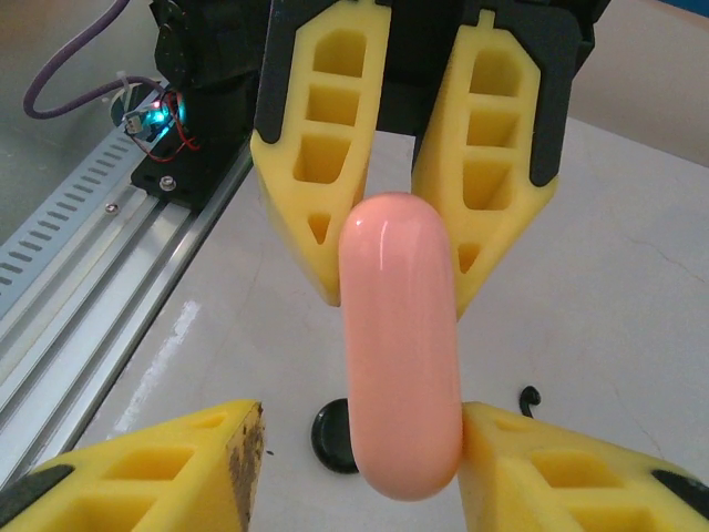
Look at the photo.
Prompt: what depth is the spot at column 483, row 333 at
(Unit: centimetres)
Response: The spot at column 483, row 333 sits about 37.2 cm away.

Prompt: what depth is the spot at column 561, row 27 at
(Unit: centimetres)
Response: The spot at column 561, row 27 sits about 9.4 cm away.

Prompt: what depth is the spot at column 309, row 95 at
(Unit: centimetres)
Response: The spot at column 309, row 95 sits about 9.0 cm away.

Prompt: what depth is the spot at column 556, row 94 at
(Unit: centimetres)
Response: The spot at column 556, row 94 sits about 9.3 cm away.

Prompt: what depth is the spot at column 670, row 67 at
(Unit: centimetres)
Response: The spot at column 670, row 67 sits about 55.4 cm away.

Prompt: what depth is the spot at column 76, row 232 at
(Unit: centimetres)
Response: The spot at column 76, row 232 sits about 35.2 cm away.

